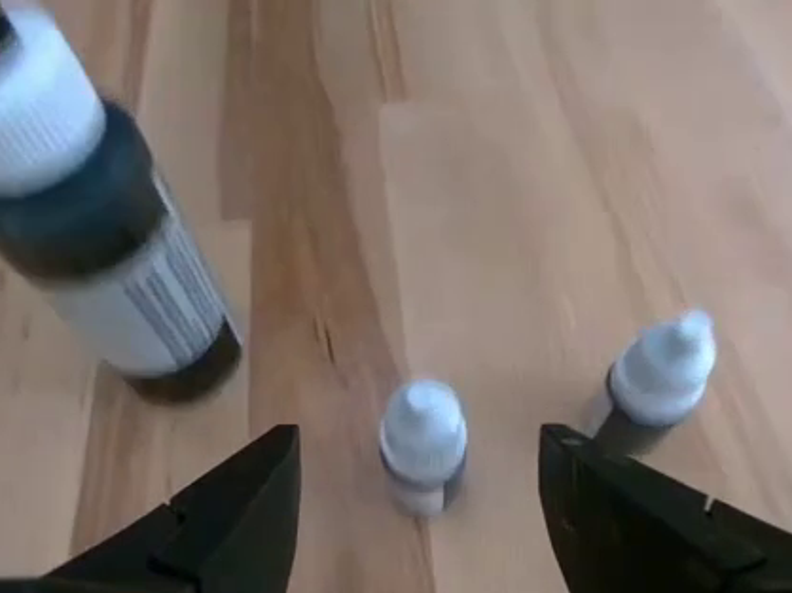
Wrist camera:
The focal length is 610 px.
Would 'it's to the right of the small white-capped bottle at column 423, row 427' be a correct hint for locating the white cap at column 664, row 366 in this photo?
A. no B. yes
B

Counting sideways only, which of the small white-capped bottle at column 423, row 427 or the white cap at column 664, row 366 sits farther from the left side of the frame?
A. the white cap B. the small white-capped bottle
A

